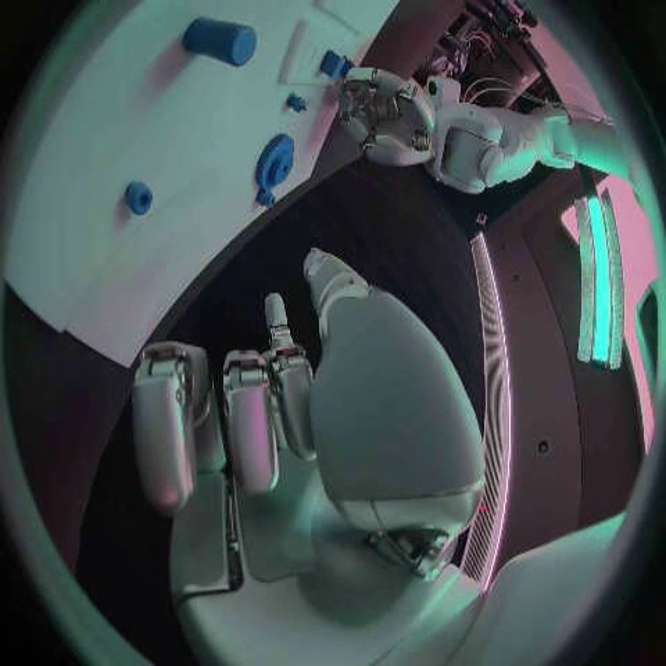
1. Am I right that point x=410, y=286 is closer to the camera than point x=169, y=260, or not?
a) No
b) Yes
a
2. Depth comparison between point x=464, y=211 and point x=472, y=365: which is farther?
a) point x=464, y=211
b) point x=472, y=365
a
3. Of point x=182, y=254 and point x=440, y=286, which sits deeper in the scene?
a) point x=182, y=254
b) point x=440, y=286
b
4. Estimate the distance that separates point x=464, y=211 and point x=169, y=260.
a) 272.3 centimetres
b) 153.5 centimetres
a
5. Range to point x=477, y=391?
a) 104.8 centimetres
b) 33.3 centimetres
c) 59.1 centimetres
a
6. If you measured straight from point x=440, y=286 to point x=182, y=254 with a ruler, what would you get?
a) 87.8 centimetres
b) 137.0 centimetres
b
